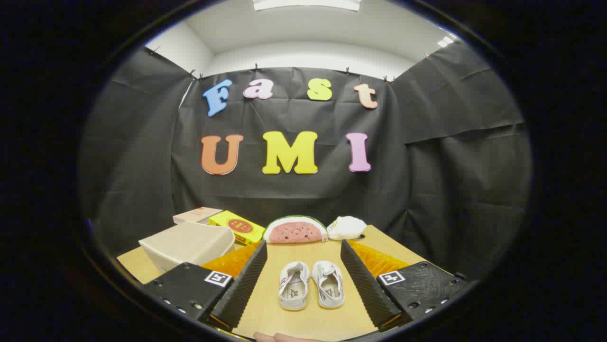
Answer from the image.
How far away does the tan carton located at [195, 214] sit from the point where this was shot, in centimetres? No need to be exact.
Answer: 61 cm.
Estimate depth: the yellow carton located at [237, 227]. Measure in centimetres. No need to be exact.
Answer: 62 cm.
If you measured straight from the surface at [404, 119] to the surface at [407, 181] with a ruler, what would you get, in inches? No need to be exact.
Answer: 22 in.
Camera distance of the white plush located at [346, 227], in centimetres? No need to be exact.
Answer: 65 cm.
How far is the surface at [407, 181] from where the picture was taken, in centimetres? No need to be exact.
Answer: 98 cm.
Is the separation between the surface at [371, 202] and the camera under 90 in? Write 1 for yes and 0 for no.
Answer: 1
